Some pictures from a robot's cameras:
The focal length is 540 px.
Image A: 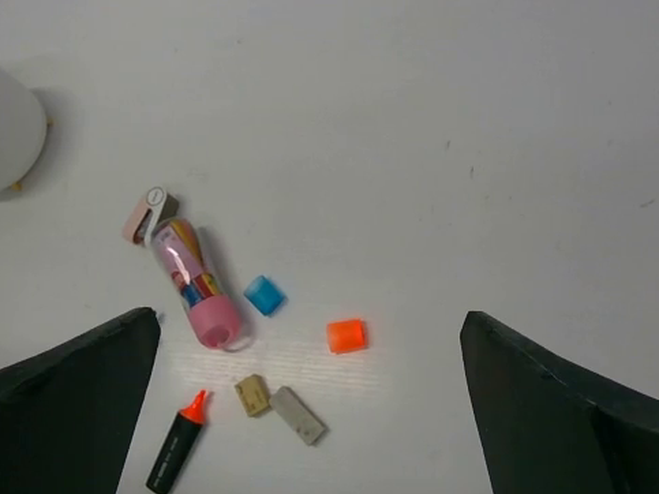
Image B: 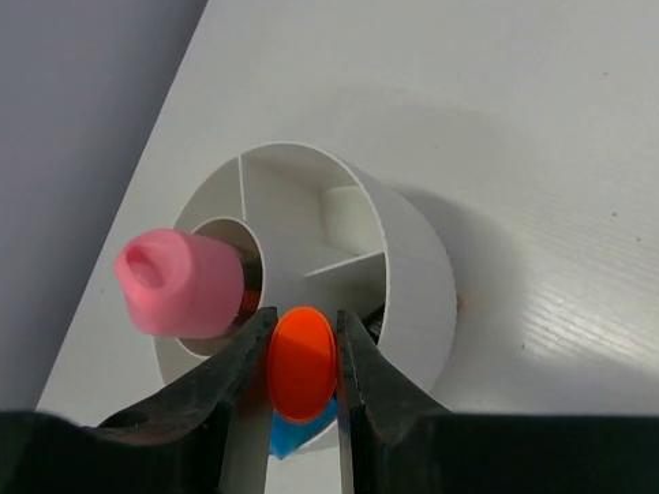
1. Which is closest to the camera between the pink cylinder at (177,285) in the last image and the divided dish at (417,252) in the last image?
pink cylinder
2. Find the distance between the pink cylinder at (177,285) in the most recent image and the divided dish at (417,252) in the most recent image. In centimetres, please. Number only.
10.3
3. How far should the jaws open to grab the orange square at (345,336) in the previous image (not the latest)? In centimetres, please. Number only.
3.4
